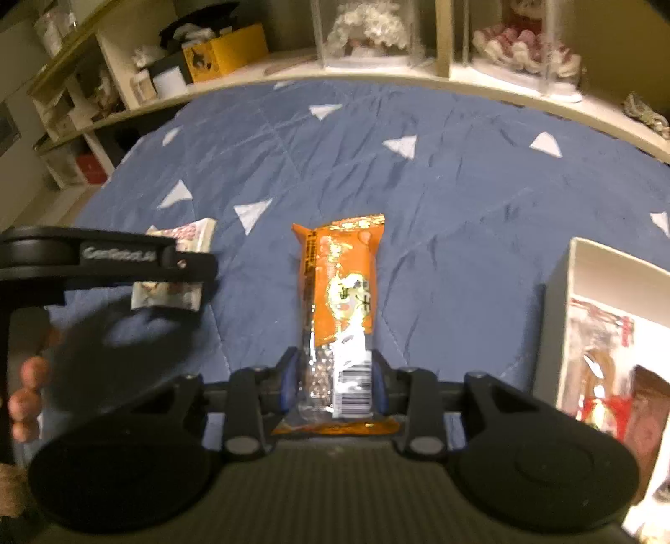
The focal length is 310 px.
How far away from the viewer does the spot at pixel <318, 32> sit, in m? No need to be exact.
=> approximately 0.36 m
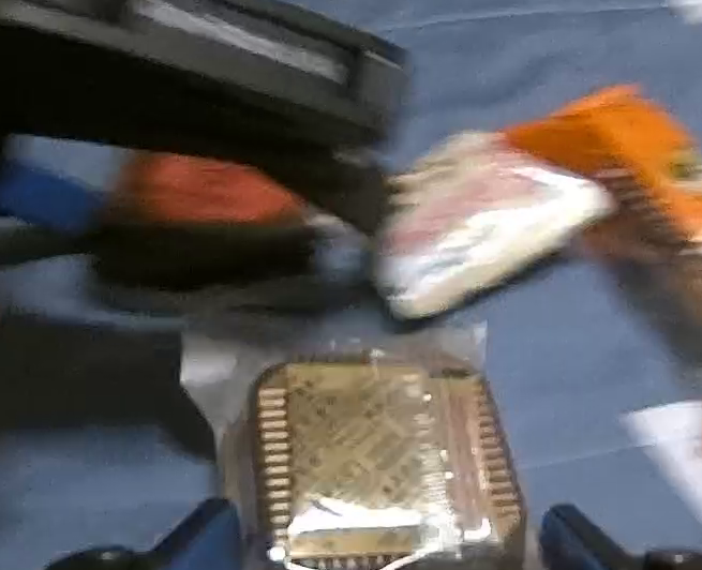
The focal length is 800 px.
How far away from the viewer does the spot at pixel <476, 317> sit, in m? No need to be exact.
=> approximately 0.23 m
